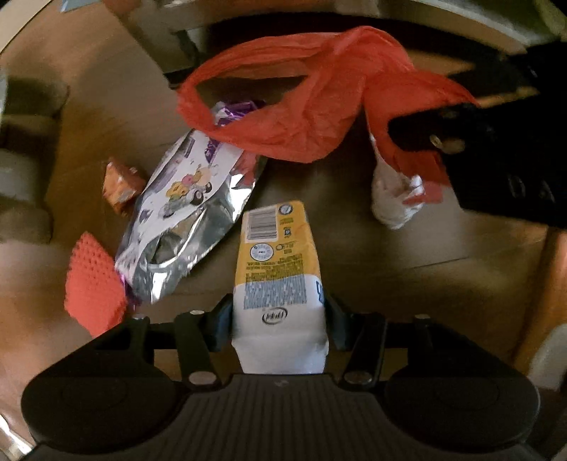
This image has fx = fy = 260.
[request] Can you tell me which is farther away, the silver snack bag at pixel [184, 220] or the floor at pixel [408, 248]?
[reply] floor
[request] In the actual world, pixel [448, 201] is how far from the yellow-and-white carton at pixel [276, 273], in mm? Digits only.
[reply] 208
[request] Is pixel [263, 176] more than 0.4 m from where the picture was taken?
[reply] no
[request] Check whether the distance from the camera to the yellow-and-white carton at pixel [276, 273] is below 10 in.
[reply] yes
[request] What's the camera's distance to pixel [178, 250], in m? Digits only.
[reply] 0.198
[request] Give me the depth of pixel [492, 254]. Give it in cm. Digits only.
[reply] 23.8
